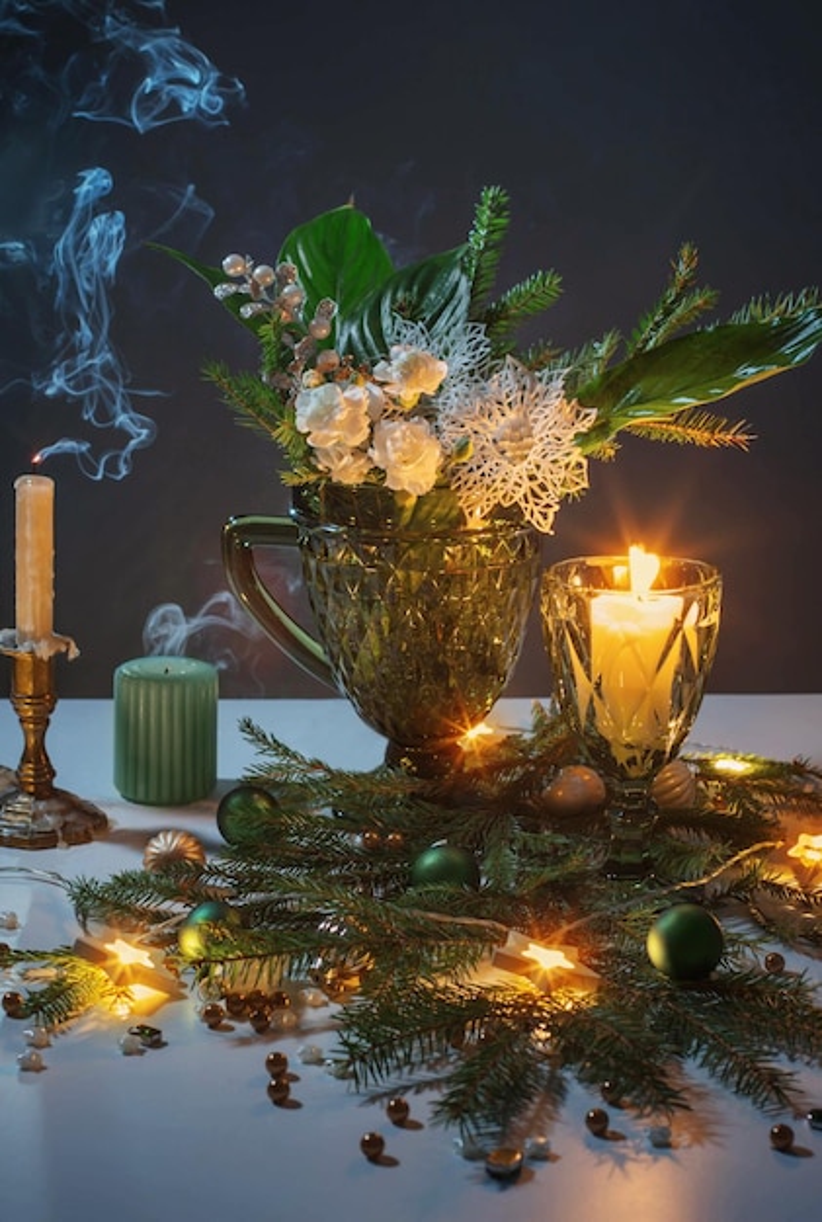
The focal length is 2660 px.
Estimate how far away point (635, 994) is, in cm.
121.4
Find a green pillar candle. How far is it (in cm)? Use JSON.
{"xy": [164, 731], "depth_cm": 148.7}
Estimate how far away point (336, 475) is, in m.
1.358
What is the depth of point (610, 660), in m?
1.338
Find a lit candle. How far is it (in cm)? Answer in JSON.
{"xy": [635, 654], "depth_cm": 133.5}
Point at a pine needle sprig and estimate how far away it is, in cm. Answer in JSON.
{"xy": [487, 244], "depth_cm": 139.6}
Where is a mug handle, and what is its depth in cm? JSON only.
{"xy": [262, 596], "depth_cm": 150.4}
